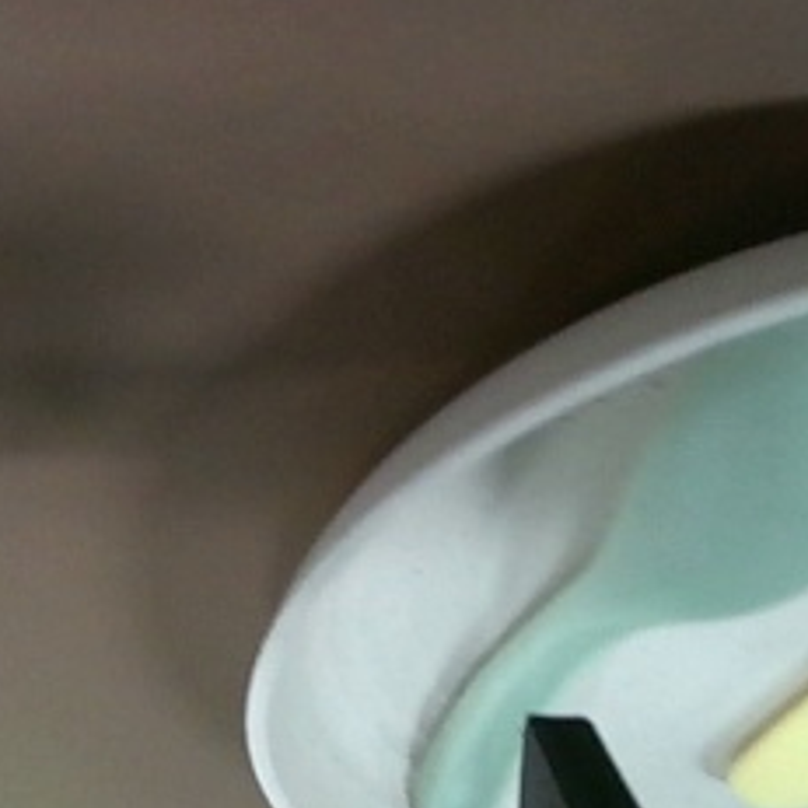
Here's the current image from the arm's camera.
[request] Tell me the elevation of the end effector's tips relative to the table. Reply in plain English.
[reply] The tool tip's height over the table is 53 millimeters.
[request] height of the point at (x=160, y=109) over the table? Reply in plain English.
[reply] Relative to the table, the height of the point at (x=160, y=109) is 0 millimeters.
